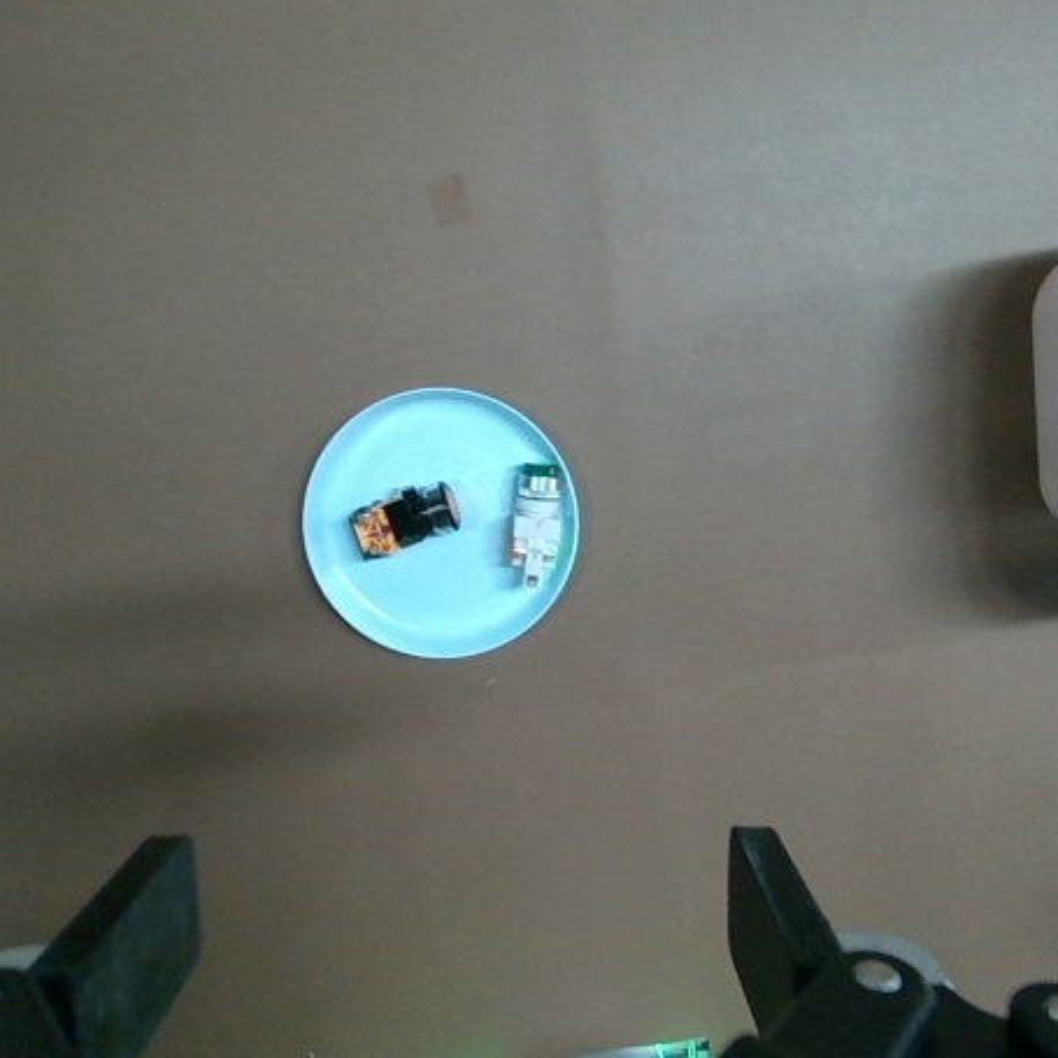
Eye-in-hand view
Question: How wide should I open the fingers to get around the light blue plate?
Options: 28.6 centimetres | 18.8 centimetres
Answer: 18.8 centimetres

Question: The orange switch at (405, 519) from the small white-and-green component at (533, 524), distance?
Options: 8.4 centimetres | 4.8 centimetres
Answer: 8.4 centimetres

